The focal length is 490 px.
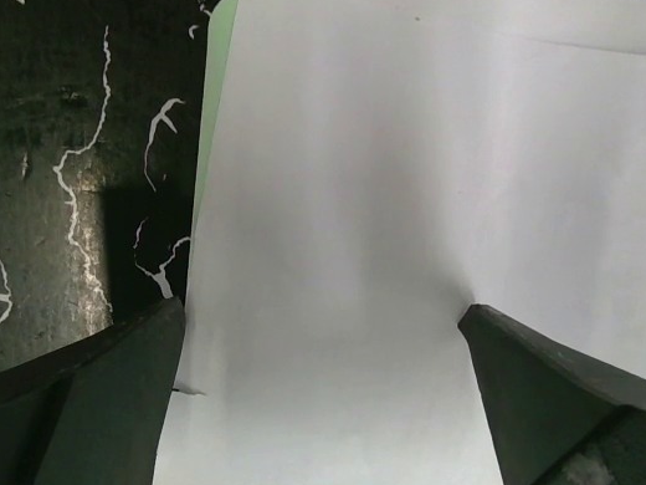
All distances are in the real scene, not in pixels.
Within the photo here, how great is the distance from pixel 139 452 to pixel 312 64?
113 mm

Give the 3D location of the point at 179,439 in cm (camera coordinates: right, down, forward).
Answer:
(-4.8, 6.5, 15.9)

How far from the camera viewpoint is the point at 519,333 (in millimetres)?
115

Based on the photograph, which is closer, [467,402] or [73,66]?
[73,66]

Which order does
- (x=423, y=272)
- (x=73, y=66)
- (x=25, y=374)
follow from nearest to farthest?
(x=25, y=374) → (x=73, y=66) → (x=423, y=272)

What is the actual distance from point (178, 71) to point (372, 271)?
0.271ft

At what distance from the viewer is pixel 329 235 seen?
0.151 m

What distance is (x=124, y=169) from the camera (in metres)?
0.142

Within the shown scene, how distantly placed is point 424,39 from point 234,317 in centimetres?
10.4

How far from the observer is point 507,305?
0.162 metres

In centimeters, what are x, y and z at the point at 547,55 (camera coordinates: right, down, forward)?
(7.2, -6.0, 15.4)

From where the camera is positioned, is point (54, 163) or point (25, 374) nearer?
point (25, 374)

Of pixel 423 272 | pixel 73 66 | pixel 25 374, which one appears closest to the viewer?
pixel 25 374

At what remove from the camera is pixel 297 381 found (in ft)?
0.527

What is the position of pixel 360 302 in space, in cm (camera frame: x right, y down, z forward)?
(1.2, 2.0, 15.6)

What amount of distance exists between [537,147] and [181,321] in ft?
0.407

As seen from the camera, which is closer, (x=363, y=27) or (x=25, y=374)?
(x=25, y=374)

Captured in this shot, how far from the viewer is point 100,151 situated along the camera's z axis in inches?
5.51

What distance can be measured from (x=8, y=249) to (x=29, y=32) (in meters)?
0.060

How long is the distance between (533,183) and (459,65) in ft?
0.147

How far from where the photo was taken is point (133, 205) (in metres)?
0.144

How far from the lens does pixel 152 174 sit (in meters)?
0.144

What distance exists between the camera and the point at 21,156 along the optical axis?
13.6 cm
